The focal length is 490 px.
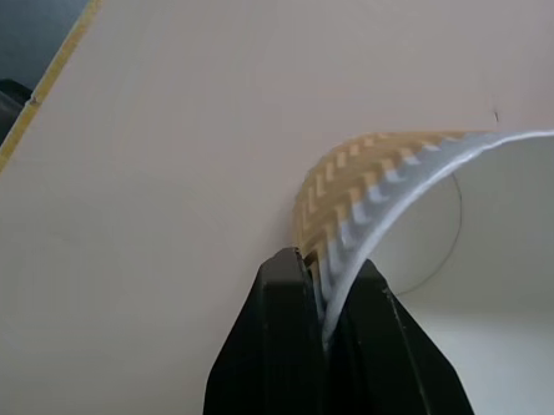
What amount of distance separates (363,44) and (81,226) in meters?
0.118

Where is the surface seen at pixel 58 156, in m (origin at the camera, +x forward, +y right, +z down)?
(0.159, -0.072, -0.017)

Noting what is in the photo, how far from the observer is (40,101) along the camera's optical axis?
15.6 centimetres

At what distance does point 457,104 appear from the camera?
19.0cm

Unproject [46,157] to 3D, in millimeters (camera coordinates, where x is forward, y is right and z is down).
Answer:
(158, -75, -16)

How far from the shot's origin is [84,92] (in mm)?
159

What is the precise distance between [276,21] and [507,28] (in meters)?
0.089

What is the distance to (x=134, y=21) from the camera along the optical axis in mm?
160

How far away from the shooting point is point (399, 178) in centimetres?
7.6

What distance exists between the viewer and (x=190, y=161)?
169 mm

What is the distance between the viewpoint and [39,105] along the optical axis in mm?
156

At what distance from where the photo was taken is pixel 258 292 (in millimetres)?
70

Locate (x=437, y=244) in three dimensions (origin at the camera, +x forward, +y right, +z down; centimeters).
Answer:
(14.8, 4.7, 1.1)

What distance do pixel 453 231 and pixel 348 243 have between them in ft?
0.279

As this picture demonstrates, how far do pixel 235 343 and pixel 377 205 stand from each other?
0.096 feet

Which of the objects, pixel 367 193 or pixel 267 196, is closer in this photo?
pixel 367 193

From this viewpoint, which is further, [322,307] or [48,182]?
[48,182]

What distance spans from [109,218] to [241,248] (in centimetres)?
4.7

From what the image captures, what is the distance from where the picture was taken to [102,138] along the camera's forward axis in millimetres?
161

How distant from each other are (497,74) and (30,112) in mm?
169

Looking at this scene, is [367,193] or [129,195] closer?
[367,193]
